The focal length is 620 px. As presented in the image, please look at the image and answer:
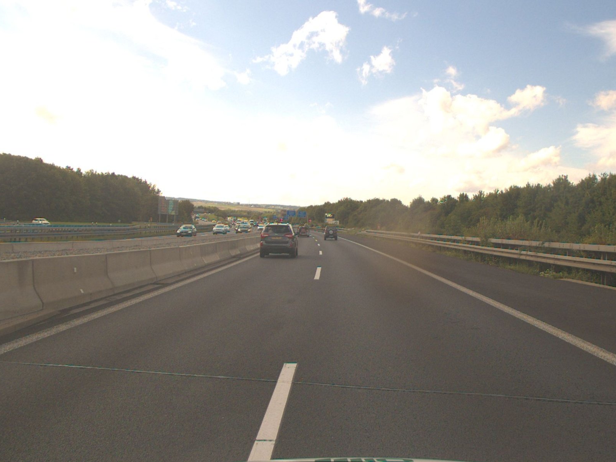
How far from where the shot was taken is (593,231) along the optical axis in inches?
732

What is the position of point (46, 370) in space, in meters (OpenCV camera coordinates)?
(-2.80, 1.42, 6.79)

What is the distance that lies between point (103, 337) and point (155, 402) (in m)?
3.37

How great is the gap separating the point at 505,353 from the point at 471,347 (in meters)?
0.52

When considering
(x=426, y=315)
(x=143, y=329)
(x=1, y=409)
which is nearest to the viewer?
(x=1, y=409)

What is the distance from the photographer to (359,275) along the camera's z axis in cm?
2034

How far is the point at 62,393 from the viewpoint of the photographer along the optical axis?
5.87 m

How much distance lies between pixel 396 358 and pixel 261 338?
214 centimetres

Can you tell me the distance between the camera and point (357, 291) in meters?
15.3

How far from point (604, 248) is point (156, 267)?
13.2 meters

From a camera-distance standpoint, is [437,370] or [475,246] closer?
[437,370]

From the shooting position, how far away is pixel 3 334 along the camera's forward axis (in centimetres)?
889

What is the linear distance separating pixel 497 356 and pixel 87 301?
344 inches

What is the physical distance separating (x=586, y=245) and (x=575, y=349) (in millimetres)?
12754

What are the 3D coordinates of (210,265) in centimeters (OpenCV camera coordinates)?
(-394, 132, 2540)

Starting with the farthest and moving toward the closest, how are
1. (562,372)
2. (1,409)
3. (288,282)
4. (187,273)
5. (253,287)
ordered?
(187,273)
(288,282)
(253,287)
(562,372)
(1,409)

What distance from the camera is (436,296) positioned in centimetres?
1415

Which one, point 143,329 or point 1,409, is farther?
point 143,329

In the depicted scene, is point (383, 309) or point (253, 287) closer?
point (383, 309)

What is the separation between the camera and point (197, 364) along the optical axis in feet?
23.1

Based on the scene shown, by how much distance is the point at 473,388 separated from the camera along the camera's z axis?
19.9 ft

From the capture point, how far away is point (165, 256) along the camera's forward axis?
19511 mm

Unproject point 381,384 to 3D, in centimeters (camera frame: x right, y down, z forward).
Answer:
(73, 145, 617)
